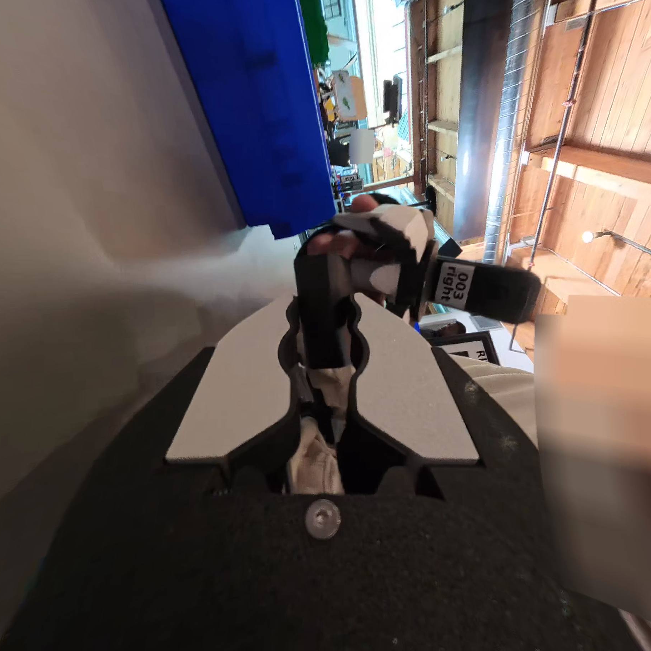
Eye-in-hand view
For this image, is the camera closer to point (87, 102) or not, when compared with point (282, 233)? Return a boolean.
true
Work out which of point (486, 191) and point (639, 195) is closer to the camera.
point (639, 195)
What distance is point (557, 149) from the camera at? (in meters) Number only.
2.70
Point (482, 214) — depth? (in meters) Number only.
4.27
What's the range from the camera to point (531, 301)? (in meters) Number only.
0.22
